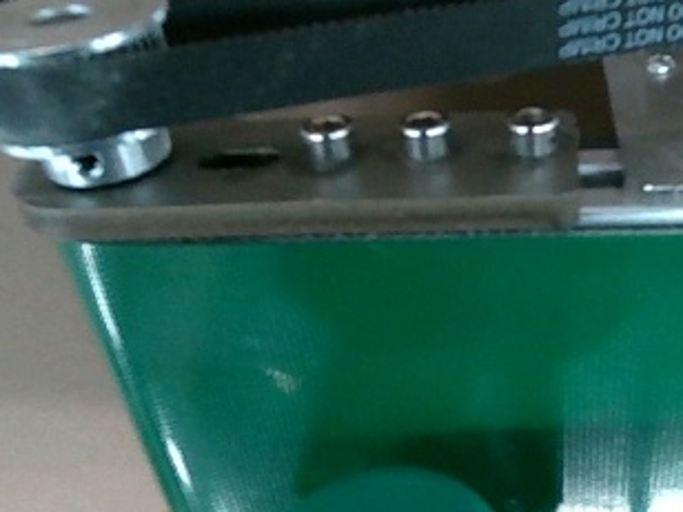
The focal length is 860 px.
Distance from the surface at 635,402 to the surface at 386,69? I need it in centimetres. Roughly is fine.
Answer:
6 centimetres
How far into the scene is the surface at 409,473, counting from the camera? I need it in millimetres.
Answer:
136 millimetres
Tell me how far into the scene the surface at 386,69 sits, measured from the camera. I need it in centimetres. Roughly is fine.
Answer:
12 centimetres
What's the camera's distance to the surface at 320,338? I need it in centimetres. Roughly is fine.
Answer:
13 centimetres
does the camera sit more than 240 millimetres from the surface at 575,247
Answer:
no
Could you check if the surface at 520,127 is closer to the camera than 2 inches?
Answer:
no
